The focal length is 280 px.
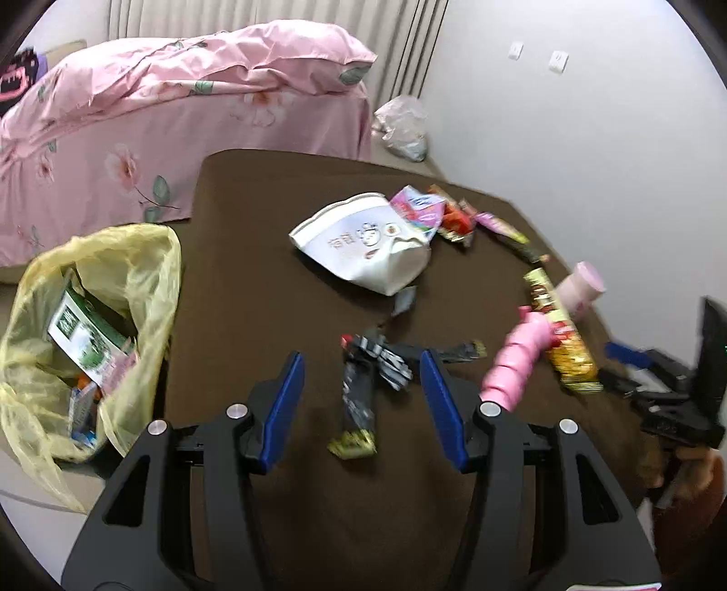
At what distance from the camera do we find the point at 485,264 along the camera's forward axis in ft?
0.982

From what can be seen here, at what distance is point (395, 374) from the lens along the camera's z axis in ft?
0.506

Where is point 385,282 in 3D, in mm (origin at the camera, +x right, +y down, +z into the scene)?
(18, -5, 197)

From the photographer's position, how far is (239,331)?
0.528 ft

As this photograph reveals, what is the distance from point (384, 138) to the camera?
1.702 m

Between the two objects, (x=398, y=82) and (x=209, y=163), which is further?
(x=398, y=82)

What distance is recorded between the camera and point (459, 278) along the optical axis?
26.3cm

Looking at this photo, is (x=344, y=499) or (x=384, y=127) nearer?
(x=344, y=499)

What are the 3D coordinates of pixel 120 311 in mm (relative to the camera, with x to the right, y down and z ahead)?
(-228, 20, 191)

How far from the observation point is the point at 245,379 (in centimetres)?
14.2

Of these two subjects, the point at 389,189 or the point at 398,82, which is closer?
the point at 389,189

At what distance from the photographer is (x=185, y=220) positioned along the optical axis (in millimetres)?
496

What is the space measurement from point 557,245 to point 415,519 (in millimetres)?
998

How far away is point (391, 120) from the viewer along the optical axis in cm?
157.4

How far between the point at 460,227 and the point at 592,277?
17.9 centimetres

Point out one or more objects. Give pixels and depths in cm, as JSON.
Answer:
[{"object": "yellow bag", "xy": [136, 282], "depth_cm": 18.0}, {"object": "brown table", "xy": [255, 282], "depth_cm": 18.9}, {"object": "crumpled black wrapper", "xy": [364, 391], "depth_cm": 14.2}]

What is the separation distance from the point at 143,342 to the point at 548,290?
37.2cm

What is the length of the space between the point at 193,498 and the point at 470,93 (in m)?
1.785
